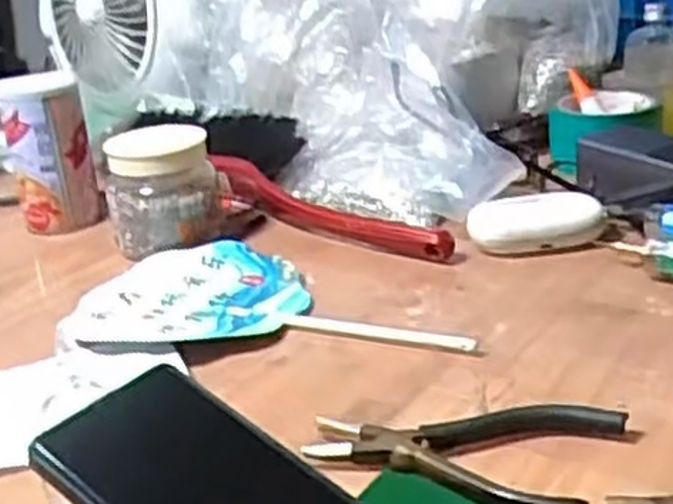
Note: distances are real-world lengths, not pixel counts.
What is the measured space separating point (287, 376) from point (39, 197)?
0.346 meters

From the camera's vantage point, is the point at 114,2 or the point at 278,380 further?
the point at 114,2

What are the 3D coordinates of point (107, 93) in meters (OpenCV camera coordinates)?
(-0.250, -0.174, 1.084)

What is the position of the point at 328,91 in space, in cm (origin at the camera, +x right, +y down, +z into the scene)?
(-0.7, -13.7, 84.7)

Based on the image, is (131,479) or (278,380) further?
(278,380)

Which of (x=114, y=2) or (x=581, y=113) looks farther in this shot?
(x=114, y=2)

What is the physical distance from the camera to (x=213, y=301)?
0.651 metres

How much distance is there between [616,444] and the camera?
1.515ft

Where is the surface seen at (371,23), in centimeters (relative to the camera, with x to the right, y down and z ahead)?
(3.1, -20.3, 87.8)

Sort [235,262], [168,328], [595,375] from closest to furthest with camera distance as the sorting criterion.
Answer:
1. [595,375]
2. [168,328]
3. [235,262]

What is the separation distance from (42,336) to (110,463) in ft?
0.973

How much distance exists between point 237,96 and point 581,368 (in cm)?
48.8

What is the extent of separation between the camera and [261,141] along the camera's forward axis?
0.873m

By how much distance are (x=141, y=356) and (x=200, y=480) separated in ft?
0.711

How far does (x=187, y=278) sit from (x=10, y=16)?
1.521 meters

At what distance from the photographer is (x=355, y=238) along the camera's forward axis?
0.713m

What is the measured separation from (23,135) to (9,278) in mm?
119

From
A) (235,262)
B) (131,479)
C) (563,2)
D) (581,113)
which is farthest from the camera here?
(563,2)

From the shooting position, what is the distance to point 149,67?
100.9 cm

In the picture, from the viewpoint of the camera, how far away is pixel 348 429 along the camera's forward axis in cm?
48.4

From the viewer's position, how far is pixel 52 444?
374 millimetres

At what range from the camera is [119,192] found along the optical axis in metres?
0.736

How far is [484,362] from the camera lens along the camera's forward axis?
0.543 m
